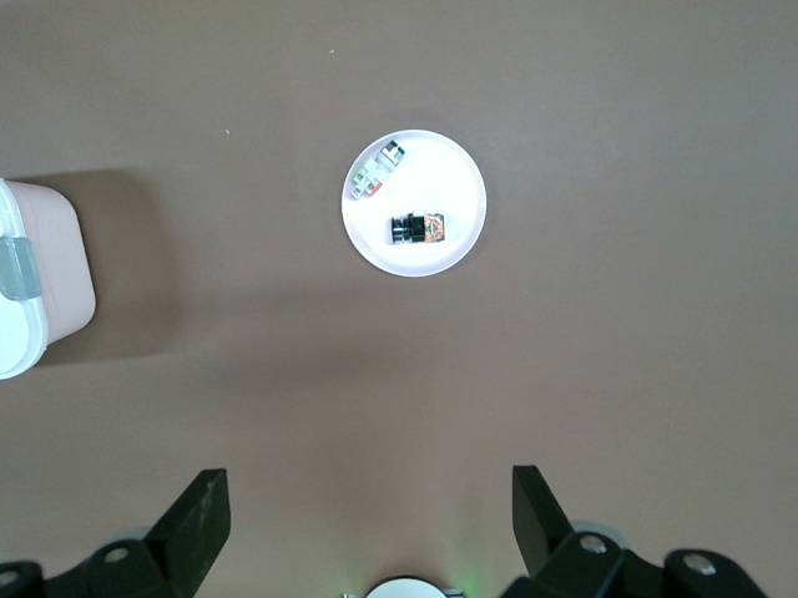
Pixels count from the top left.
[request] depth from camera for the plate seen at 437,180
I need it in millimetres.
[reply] The z-distance from the camera to the plate seen at 437,180 is 623 millimetres.
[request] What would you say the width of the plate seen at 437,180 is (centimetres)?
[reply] The width of the plate seen at 437,180 is 18.4 centimetres.
